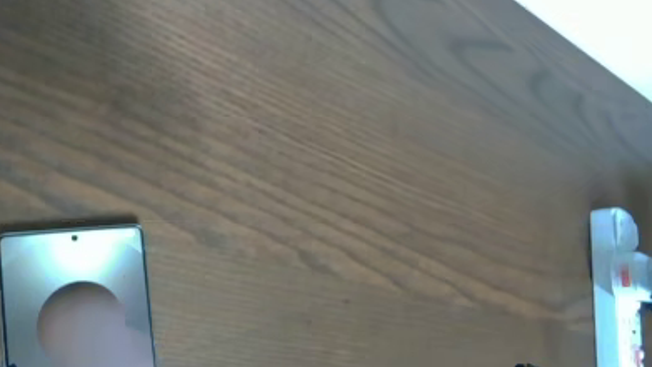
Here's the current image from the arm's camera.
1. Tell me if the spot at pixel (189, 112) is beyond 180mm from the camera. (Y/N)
Y
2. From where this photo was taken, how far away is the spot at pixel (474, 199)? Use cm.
52.7cm from the camera.
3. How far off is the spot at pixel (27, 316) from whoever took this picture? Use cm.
The spot at pixel (27, 316) sits about 25.5cm away.
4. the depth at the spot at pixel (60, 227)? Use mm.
281mm from the camera.
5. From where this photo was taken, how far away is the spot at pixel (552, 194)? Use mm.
That's 621mm.
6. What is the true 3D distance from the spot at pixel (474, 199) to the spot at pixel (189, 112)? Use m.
Close to 0.296m.
